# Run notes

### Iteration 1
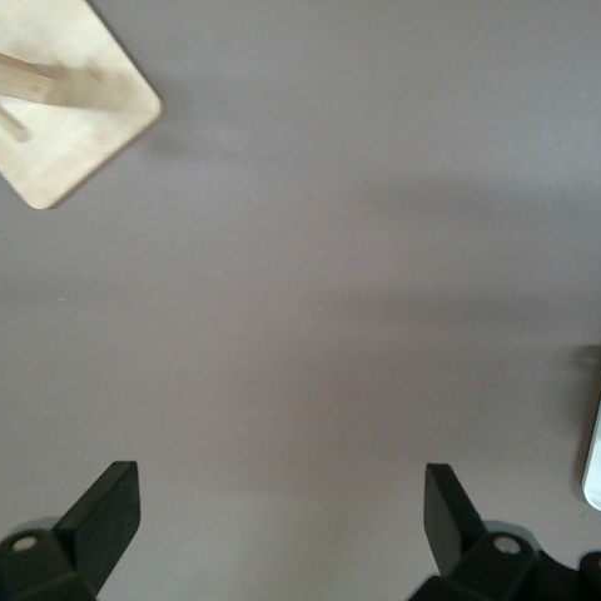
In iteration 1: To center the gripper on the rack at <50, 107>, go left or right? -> Left

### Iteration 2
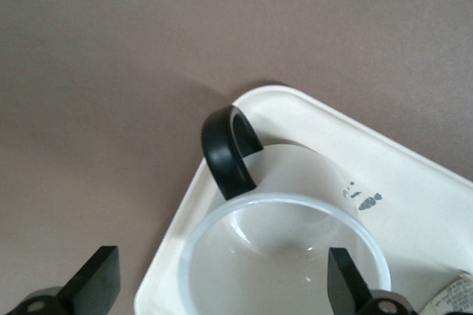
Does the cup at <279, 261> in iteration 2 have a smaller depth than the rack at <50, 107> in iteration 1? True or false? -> True
